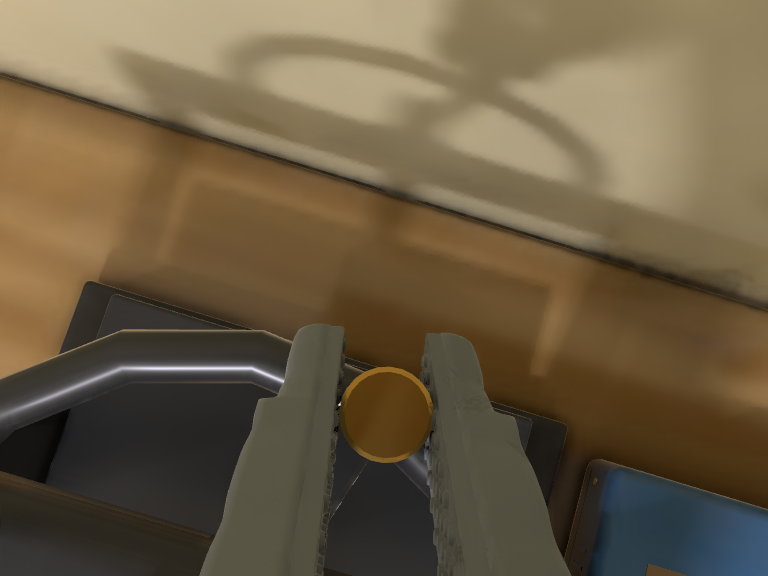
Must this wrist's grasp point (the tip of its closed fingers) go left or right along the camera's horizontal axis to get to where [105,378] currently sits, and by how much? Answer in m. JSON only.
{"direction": "left", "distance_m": 0.069}

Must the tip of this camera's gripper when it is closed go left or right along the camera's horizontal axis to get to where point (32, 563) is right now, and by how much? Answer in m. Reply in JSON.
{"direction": "left", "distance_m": 0.098}

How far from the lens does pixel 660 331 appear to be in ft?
1.57

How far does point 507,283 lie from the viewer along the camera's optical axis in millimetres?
479

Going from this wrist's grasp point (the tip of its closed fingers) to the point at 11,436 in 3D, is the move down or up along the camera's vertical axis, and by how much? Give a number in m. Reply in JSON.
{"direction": "down", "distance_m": 0.052}

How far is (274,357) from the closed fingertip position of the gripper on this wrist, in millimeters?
28

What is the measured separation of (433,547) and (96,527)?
0.22m

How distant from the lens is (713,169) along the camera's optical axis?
1.013ft

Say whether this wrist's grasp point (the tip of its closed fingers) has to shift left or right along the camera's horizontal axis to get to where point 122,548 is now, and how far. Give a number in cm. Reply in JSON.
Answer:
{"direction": "left", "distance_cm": 7.4}

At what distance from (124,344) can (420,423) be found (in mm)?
83

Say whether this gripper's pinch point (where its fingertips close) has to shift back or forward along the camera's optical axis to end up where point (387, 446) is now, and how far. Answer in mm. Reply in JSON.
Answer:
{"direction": "back", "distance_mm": 36}

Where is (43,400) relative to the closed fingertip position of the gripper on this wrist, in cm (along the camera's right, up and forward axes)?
(-8.3, -1.0, 0.4)

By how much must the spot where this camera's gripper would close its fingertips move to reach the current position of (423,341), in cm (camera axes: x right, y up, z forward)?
(2.7, -1.9, 30.3)

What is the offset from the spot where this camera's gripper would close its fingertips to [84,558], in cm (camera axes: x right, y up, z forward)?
(-8.4, -5.8, 2.9)

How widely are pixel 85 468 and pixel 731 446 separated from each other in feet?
1.33

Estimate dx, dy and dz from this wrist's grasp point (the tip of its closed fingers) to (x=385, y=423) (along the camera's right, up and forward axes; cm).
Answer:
(0.1, -0.8, -3.6)

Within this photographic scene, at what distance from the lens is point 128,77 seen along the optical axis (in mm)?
417

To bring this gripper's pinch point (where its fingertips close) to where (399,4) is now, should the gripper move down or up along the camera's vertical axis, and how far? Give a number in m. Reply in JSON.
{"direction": "up", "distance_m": 0.120}

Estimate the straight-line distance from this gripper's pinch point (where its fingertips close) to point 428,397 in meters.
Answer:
0.04

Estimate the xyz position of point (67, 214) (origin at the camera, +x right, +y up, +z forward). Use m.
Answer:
(-0.212, 0.049, 0.469)
